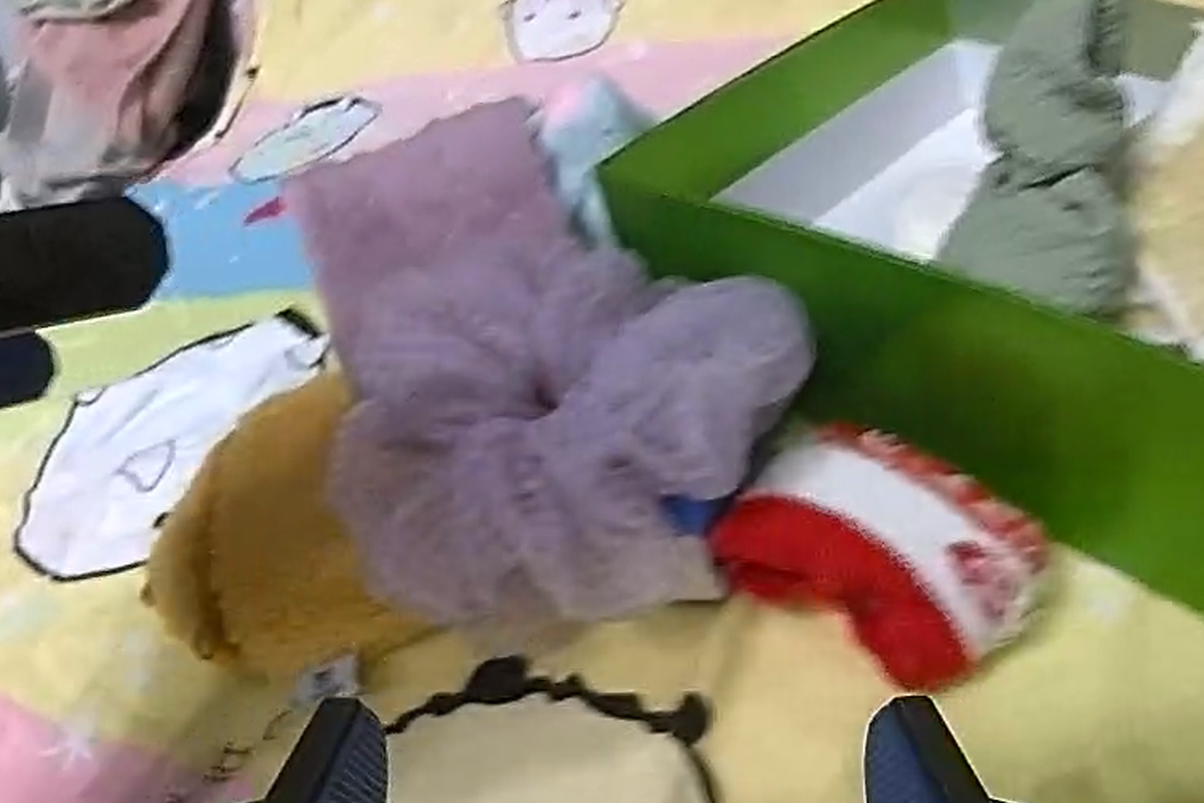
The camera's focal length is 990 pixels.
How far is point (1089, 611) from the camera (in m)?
0.209
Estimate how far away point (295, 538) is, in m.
0.257
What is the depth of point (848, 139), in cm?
34.7
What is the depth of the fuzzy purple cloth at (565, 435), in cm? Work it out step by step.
True size ≈ 9.3 cm
Edges: (526, 625), (604, 251)
Size in pixels = √((604 - 526)² + (625 - 251)²) = 382 px
Depth = focal length × true size / size in pixels = 990 × 9.3 / 382 = 24.1 cm
